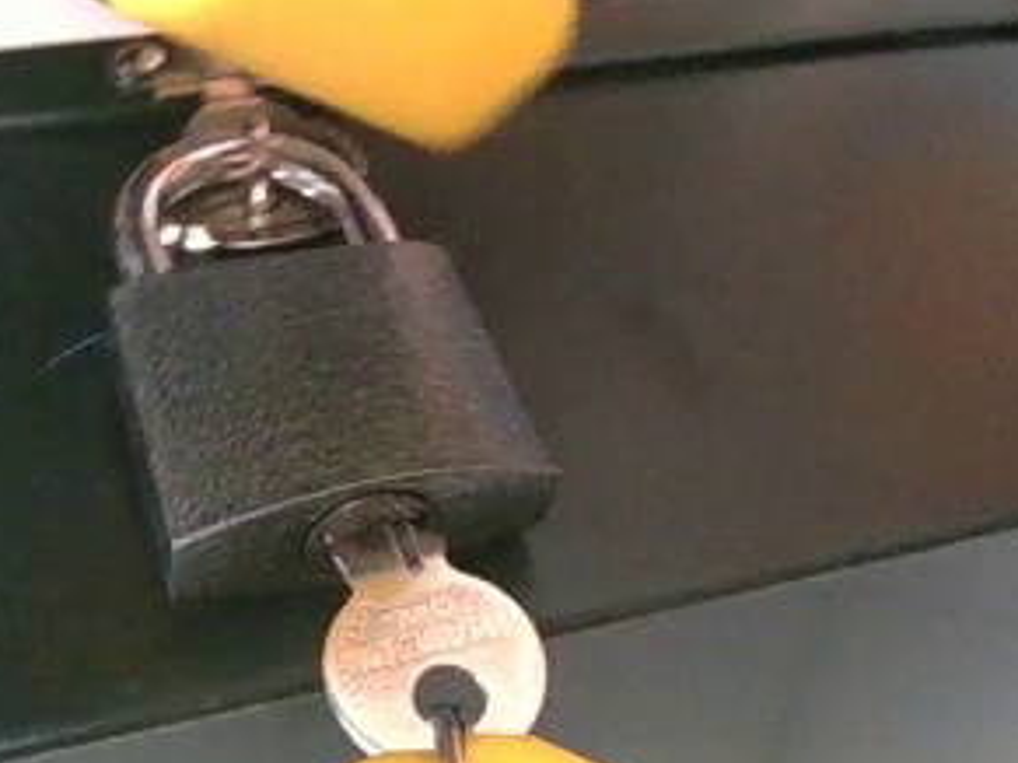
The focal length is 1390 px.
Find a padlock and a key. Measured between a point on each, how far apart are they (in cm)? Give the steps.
Padlock: pixel (320, 379), depth: about 11.6 cm
Key: pixel (428, 642), depth: about 10.8 cm
Difference across the image: about 2.2 cm
Depth difference = 11.6 - 10.8 = 0.8 cm
Total distance = sqrt(difference across the image^2 + depth difference^2) = sqrt(2.2^2 + 0.8^2) = 2.3 cm
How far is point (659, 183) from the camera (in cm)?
15.3
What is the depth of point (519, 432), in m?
0.118
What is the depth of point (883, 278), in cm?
14.7
